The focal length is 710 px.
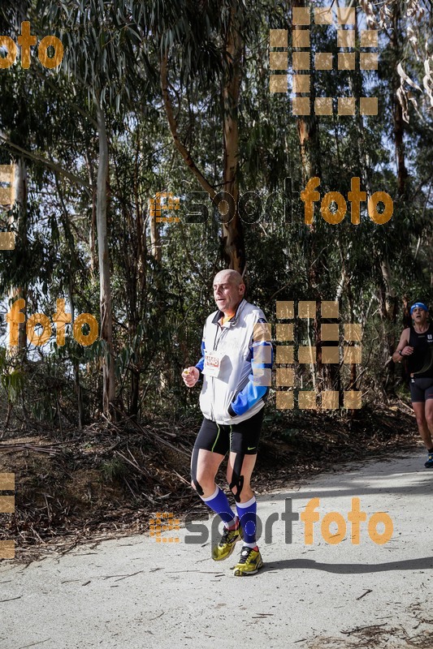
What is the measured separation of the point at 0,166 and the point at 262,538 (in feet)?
22.7

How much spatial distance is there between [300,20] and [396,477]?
9.29m

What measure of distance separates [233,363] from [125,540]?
1.96 meters

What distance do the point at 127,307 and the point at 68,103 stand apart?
9.02ft

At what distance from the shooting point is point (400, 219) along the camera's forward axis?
12.2 meters

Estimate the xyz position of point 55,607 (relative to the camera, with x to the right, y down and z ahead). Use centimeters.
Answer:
(-94, 166, 412)

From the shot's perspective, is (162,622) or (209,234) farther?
(209,234)

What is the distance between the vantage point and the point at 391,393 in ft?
47.1

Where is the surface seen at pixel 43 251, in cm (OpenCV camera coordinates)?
(-238, -100, 970)

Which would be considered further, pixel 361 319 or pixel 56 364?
pixel 361 319

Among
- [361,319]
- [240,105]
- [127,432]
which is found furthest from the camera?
[361,319]

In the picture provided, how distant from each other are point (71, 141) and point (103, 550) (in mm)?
6539

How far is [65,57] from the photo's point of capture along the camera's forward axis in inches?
306

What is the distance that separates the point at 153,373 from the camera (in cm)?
996

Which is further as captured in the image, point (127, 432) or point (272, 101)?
point (272, 101)

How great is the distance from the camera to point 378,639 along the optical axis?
344 centimetres

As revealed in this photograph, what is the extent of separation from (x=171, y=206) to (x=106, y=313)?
4411mm

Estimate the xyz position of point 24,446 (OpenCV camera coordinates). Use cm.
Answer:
(-195, 124, 717)

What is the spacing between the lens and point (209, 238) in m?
11.0

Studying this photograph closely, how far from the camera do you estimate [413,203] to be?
59.7ft

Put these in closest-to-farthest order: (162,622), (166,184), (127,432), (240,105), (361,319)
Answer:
(162,622) → (127,432) → (240,105) → (166,184) → (361,319)

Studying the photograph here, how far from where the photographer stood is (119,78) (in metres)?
7.73

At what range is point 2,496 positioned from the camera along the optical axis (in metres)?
6.14
